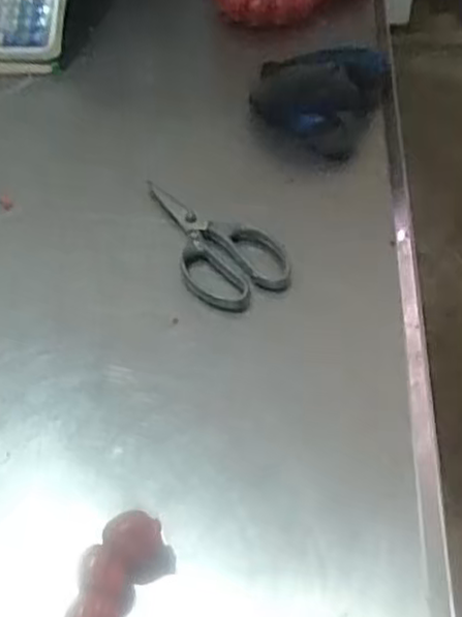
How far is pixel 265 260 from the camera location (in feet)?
2.373

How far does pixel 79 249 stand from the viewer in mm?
715

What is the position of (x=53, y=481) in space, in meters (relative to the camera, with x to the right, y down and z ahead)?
(-0.138, 0.133, 0.556)

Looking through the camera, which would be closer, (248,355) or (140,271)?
(248,355)

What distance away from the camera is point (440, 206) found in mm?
1841

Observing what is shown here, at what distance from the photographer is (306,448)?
59.8 cm

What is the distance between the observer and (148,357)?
64.9 centimetres

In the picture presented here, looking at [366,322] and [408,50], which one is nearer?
[366,322]

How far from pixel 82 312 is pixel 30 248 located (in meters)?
0.091

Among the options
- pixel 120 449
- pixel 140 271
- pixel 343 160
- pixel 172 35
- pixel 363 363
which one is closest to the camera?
pixel 120 449

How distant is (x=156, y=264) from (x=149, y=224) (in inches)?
2.55

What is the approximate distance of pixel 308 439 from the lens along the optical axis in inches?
23.70

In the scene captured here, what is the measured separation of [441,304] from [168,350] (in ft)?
3.715

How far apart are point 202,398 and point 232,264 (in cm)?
15.2

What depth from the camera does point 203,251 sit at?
72.4cm

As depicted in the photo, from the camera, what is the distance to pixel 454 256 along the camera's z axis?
1.909 metres

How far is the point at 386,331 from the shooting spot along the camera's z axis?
2.147ft

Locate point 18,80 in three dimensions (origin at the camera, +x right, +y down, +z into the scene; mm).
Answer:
(-264, -278, 954)

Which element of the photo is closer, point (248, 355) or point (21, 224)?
point (248, 355)

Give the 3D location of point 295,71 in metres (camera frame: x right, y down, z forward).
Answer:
(0.067, -0.248, 0.842)

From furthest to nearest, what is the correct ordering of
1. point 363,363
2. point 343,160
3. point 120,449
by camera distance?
point 343,160
point 363,363
point 120,449

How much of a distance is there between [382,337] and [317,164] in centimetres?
28.8

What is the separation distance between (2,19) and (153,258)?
44.1 cm
